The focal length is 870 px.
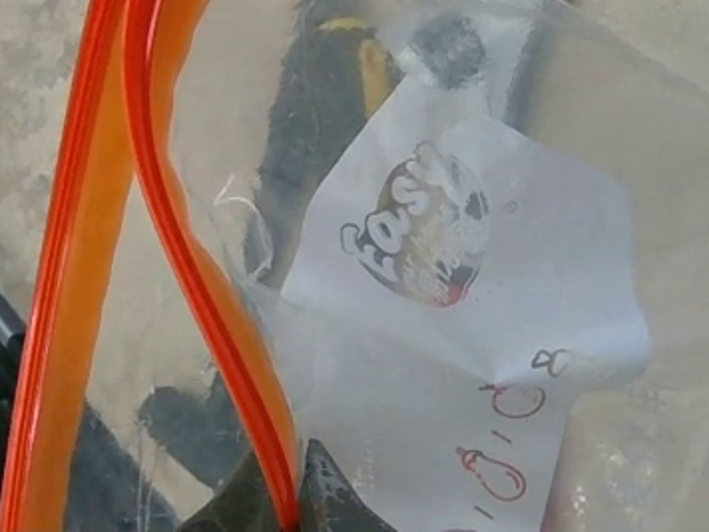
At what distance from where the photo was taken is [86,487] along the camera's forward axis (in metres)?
0.429

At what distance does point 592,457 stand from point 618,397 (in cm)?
2.1

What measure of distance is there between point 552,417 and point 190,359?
170 millimetres

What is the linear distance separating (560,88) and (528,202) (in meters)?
0.034

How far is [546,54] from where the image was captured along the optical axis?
0.834ft

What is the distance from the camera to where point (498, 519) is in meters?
0.272

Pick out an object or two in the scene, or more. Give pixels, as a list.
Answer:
- clear zip-top bag [678, 248]

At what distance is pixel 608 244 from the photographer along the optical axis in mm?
251

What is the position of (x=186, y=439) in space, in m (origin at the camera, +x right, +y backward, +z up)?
(-0.075, -0.380, -0.076)

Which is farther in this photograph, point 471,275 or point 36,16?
point 36,16

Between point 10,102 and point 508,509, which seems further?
point 10,102

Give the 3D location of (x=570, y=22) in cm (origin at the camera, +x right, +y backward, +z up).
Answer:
(6.2, -25.2, 7.0)

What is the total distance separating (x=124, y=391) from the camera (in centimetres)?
40.7

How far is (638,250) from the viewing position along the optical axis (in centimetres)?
24.7

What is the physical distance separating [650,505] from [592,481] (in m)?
0.017

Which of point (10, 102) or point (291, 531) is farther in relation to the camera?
point (10, 102)

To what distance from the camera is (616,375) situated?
0.830 ft

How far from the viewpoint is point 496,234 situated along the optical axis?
260 millimetres
